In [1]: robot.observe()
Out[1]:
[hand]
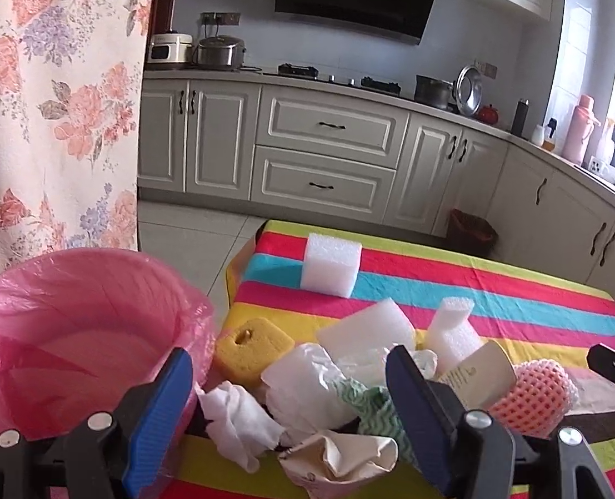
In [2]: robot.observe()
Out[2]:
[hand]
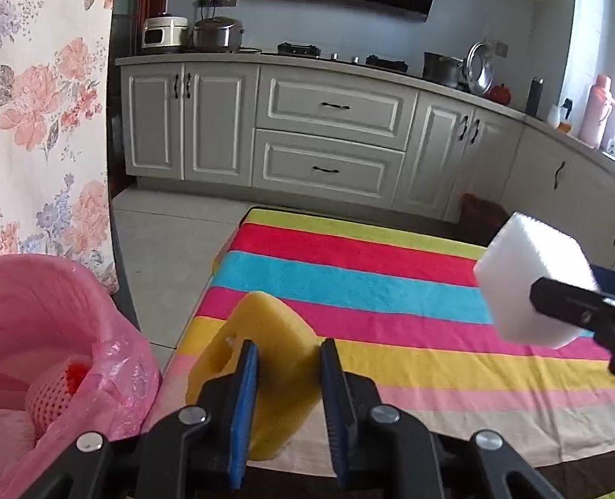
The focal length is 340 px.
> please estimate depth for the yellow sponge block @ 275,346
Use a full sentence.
Measured from the camera, the yellow sponge block @ 275,346 is 4.6 inches away.
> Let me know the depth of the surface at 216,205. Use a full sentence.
The distance between the lens and the surface at 216,205 is 70.0 inches.
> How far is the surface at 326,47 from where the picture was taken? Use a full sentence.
The scene depth at the surface at 326,47 is 70.4 inches.
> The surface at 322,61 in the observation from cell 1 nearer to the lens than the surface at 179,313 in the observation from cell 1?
no
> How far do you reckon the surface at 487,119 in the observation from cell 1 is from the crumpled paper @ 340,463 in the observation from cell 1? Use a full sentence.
The segment joining the surface at 487,119 in the observation from cell 1 and the crumpled paper @ 340,463 in the observation from cell 1 has a length of 84.8 inches.
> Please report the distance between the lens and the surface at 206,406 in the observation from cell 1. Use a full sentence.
Along the camera's viewing axis, the surface at 206,406 in the observation from cell 1 is 8.1 inches out.
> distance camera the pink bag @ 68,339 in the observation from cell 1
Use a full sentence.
Measured from the camera, the pink bag @ 68,339 in the observation from cell 1 is 13.0 inches away.
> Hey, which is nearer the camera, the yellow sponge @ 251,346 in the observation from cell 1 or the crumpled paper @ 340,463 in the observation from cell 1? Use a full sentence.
Of the two, the yellow sponge @ 251,346 in the observation from cell 1 and the crumpled paper @ 340,463 in the observation from cell 1, the one nearest the camera is the crumpled paper.
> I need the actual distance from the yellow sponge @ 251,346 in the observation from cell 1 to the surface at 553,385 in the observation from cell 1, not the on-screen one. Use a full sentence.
The distance separating the yellow sponge @ 251,346 in the observation from cell 1 and the surface at 553,385 in the observation from cell 1 is roughly 11.2 inches.
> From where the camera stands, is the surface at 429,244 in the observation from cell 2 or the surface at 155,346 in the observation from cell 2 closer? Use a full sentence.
The nearer to the camera, of the surface at 429,244 in the observation from cell 2 and the surface at 155,346 in the observation from cell 2, is the surface at 429,244 in the observation from cell 2.
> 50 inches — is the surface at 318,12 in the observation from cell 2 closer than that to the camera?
no
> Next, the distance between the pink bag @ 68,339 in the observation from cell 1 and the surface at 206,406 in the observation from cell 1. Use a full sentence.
The straight-line distance between the pink bag @ 68,339 in the observation from cell 1 and the surface at 206,406 in the observation from cell 1 is 9.9 inches.
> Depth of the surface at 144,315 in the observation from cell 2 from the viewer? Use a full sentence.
From where the picture was taken, the surface at 144,315 in the observation from cell 2 is about 42.5 inches away.
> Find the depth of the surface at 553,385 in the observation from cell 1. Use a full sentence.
The distance from the camera to the surface at 553,385 in the observation from cell 1 comes out to 9.2 inches.
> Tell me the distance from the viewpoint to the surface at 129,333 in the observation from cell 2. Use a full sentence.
The camera is separated from the surface at 129,333 in the observation from cell 2 by 6.9 inches.
